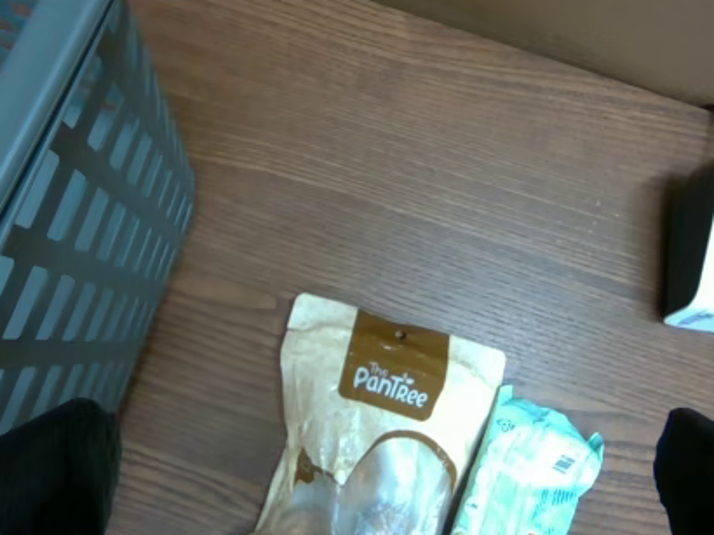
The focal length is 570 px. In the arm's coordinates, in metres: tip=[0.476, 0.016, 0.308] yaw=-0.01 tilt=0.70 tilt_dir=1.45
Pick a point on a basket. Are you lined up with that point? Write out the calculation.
Basket: at (11, 180)
Where the gripper would land, going straight down: (343, 389)
Error right in the picture ≈ -0.086 m
Error up in the picture ≈ 0.053 m
Picture right, in the arm's axes = (cos(yaw), sin(yaw)) = (cos(-0.01), sin(-0.01)) = (1.000, -0.010)
Picture up, in the arm's axes = (-sin(yaw), cos(yaw)) = (0.010, 1.000)
Move = error right · picture right + error up · picture up = -0.086 · (1.000, -0.010) + 0.053 · (0.010, 1.000) = (-0.085, 0.054) m
Goal = tip + move = (0.476, 0.016) + (-0.085, 0.054) = (0.391, 0.070) m
Distance to move = √((-0.085)² + 0.054²) = 0.101 m
Lined up (within 0.02 m)? 0.101 ≥ 0.02, so no
